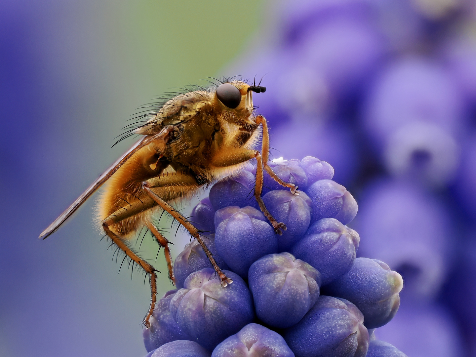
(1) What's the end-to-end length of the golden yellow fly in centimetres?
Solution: 1.3 cm.
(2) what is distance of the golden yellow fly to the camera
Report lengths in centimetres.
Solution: 3.5 cm.
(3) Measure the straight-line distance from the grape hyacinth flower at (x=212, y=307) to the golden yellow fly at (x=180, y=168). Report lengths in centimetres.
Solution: 1.1 cm.
